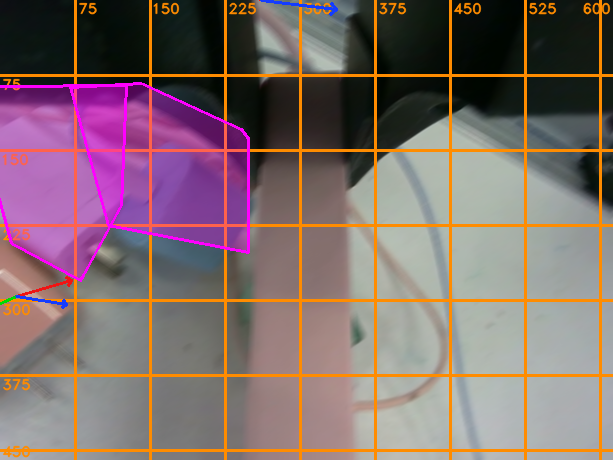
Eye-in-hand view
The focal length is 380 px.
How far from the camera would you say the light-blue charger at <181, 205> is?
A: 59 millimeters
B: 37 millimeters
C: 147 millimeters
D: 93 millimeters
C

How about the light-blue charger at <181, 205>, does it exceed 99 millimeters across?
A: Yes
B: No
B

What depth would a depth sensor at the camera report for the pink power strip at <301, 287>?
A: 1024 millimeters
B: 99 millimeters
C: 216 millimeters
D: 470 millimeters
B

